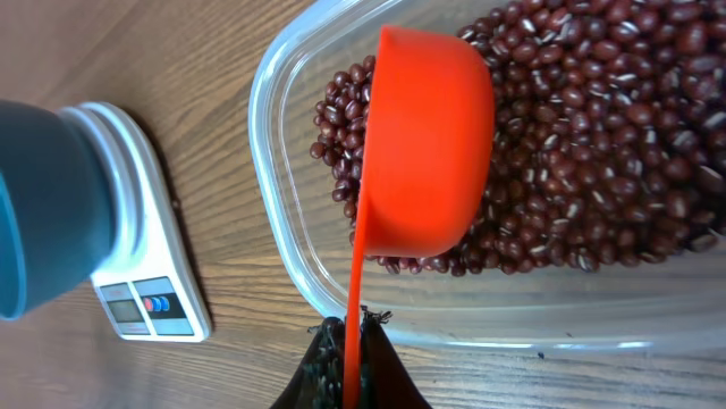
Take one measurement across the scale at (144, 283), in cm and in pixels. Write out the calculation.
Physical size ≈ 21.5 cm
Edges: (86, 102), (163, 340)
Size in pixels = √((163 - 86)² + (340 - 102)²) = 250 px
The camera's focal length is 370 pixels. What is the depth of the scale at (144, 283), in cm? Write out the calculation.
Depth = focal length × physical size / size in pixels = 370 × 21.5 / 250 = 31.8 cm
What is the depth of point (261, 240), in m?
0.259
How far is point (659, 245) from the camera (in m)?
0.104
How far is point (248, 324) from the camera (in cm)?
28.5
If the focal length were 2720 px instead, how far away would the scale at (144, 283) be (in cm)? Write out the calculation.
Depth = focal length × physical size / size in pixels = 2720 × 21.5 / 250 = 233.9 cm
